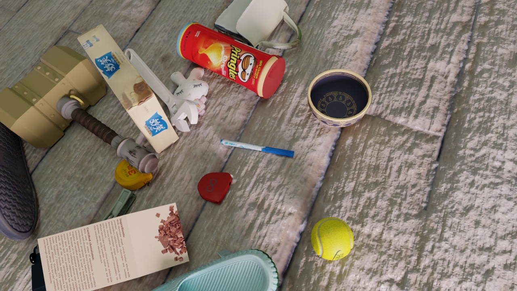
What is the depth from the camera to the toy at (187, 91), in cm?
75.2
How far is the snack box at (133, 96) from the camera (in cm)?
69.3
